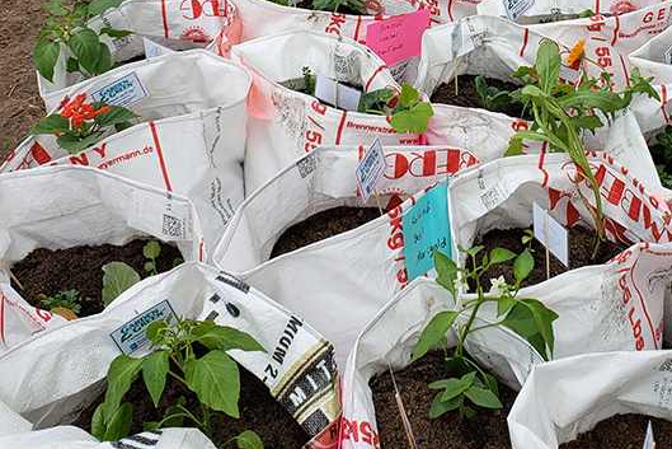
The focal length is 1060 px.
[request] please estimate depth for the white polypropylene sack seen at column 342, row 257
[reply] 1.62 meters
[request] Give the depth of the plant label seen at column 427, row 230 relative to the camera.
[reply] 1.60 meters
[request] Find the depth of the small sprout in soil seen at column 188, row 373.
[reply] 1.34 meters
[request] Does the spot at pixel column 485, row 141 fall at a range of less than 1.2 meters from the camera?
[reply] no
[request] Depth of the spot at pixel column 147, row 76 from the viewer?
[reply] 1.90 meters
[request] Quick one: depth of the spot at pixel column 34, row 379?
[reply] 1.38 meters
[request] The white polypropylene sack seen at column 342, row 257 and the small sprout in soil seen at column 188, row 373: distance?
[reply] 0.35 meters
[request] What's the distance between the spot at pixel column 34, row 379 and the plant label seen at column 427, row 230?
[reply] 0.58 meters
